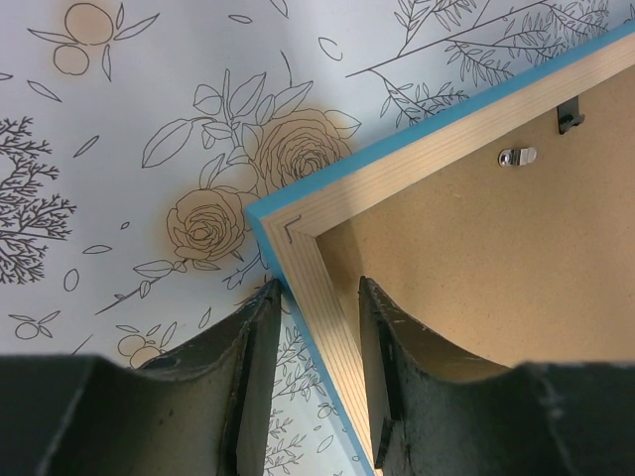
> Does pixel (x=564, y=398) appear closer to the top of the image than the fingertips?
no
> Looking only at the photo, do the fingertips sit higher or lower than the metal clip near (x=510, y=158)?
lower
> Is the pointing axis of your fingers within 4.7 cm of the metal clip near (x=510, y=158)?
no
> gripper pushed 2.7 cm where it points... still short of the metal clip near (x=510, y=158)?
yes
